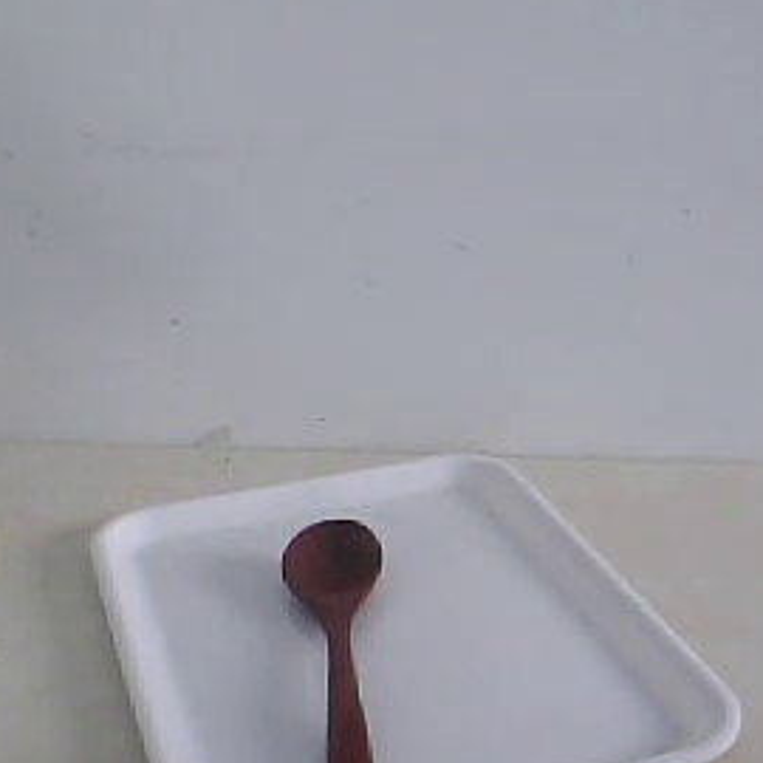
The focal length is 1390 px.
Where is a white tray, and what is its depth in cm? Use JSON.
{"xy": [524, 685], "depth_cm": 51.7}
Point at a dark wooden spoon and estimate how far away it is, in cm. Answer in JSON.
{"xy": [337, 558], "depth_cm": 57.4}
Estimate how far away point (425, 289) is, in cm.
66.0
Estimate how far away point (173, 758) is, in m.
0.47
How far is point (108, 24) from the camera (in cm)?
61.0
